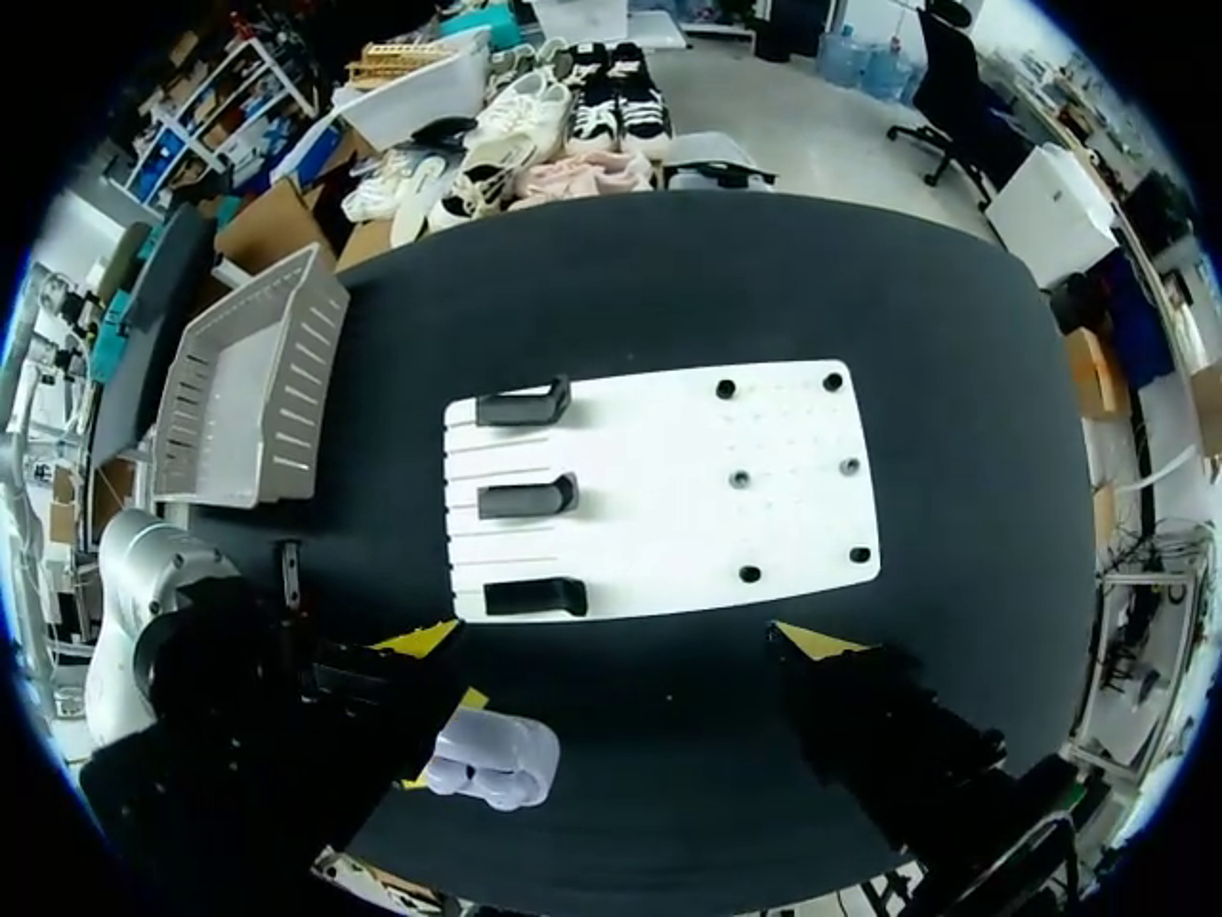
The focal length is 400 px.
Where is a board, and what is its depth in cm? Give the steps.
Pixel: (648, 469)
Endpoints: (645, 372), (670, 612)
Span in pixels = √((670 − 645)² + (612 − 372)²) = 241 px
Physical span ≈ 16.0 cm
Distance = focal length × physical span ÷ span in pixels = 400 × 16.0 ÷ 241 = 26.6 cm
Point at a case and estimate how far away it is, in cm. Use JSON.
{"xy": [495, 753], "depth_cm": 9.6}
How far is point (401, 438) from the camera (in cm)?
28.9
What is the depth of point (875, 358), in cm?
26.1
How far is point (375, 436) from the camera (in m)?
0.293
